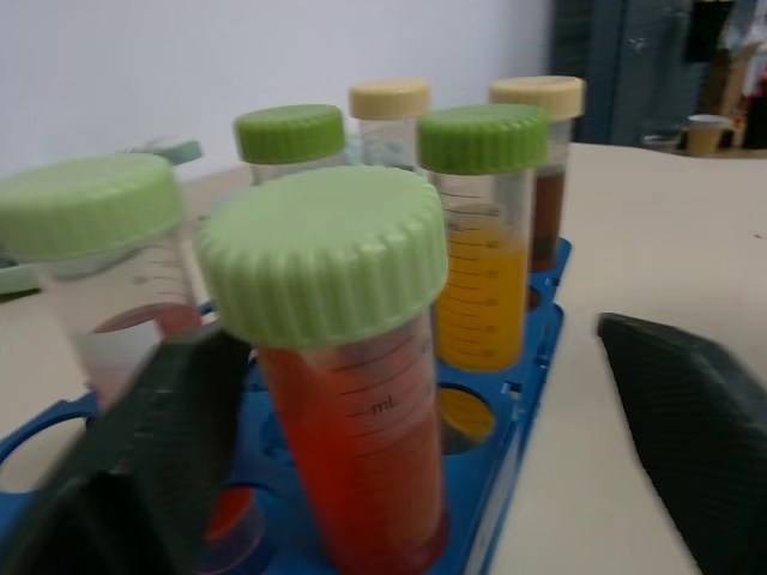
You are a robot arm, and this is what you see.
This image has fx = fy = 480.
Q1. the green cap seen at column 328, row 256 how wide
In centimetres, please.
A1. 3.4 centimetres

